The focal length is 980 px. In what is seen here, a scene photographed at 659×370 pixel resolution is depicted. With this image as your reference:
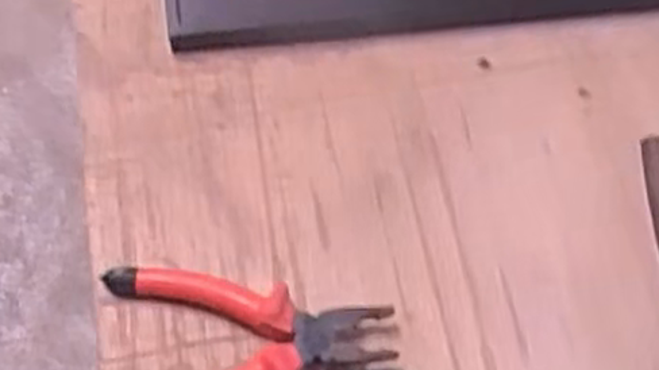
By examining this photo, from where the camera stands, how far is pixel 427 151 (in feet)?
2.328

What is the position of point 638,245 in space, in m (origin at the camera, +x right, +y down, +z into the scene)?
(0.209, 0.041, 0.665)

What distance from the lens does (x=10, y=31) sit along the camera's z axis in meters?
1.697

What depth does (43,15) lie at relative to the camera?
1.703 meters

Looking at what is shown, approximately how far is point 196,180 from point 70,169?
949mm

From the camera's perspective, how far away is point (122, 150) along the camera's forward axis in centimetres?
68.3

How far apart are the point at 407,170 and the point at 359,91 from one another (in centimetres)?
6.9

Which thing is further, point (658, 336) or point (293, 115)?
point (293, 115)

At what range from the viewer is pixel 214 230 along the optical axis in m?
0.668

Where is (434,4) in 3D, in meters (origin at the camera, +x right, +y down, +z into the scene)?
(0.079, -0.136, 0.755)

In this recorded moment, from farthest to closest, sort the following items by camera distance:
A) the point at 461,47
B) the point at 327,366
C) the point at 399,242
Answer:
the point at 461,47 → the point at 399,242 → the point at 327,366

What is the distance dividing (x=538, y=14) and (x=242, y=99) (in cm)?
23.5

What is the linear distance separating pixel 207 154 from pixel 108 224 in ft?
0.287

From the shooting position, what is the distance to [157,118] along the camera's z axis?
0.699 meters

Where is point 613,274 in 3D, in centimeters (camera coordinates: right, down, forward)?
(19.1, 6.1, 65.8)

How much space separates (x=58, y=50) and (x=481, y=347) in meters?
1.212

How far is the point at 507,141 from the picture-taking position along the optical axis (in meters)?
0.712

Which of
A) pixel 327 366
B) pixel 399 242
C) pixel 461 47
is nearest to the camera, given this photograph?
pixel 327 366

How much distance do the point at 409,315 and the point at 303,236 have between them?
9.1 cm

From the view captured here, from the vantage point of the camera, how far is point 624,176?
2.252 ft

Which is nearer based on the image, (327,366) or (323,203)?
(327,366)

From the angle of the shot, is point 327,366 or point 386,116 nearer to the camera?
point 327,366

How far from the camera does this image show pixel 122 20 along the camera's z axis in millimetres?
731
